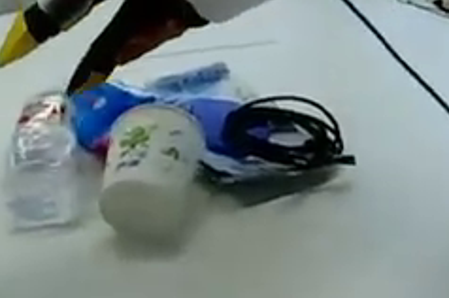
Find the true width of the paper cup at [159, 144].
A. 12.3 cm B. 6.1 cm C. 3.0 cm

B. 6.1 cm

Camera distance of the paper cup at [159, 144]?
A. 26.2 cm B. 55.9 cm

A. 26.2 cm

